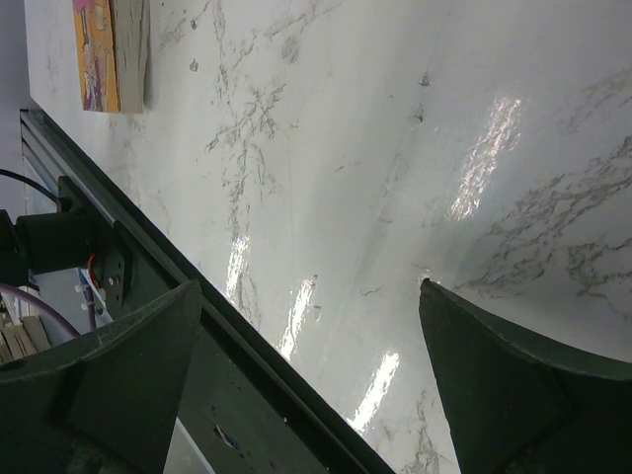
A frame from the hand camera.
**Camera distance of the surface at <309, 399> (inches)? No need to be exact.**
9 in

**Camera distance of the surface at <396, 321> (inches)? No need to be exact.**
7 in

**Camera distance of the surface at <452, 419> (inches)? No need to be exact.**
5 in

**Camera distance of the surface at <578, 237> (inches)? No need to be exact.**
5 in

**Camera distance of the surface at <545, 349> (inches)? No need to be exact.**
3 in

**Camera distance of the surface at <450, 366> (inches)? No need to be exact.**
5 in

